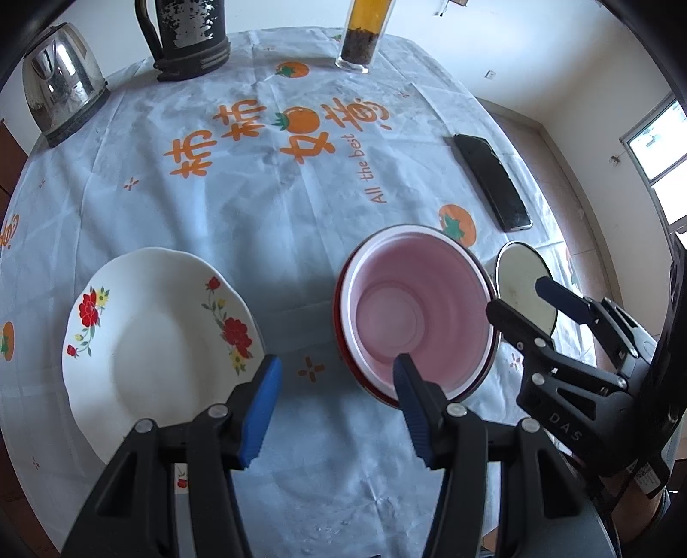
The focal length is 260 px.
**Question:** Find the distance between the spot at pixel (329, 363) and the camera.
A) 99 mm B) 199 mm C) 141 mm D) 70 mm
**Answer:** B

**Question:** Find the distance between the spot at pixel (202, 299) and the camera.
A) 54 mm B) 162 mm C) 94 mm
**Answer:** B

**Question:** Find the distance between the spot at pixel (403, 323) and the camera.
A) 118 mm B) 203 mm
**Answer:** B

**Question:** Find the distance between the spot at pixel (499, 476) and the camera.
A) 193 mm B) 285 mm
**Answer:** A

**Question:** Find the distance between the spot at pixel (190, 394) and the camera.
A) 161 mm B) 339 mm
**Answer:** A

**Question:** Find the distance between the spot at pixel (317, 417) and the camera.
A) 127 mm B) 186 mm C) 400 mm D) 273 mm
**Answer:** B

